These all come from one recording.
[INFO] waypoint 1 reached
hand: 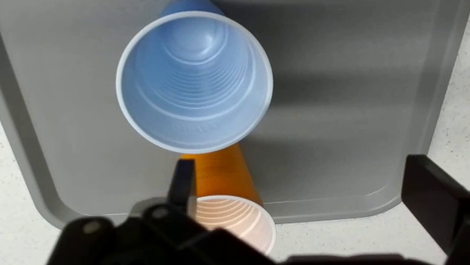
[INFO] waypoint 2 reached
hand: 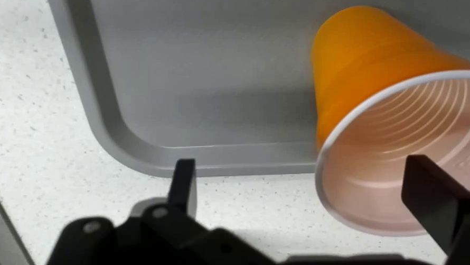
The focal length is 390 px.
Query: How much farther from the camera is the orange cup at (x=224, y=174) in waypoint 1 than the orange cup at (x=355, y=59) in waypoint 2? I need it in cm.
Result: 13.2 cm.
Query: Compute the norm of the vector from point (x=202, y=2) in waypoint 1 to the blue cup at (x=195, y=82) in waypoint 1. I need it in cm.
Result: Around 6.3 cm.
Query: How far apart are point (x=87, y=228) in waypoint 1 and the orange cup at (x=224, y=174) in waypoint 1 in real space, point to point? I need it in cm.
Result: Around 21.2 cm.
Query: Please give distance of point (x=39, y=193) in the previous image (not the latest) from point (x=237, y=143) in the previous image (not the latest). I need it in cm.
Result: Around 21.1 cm.
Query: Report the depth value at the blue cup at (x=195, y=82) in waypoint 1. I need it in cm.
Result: Around 31.4 cm.
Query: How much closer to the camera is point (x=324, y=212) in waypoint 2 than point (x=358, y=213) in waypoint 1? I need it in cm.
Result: 8.9 cm.
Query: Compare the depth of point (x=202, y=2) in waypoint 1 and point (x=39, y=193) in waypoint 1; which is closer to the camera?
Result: Point (x=202, y=2) in waypoint 1.
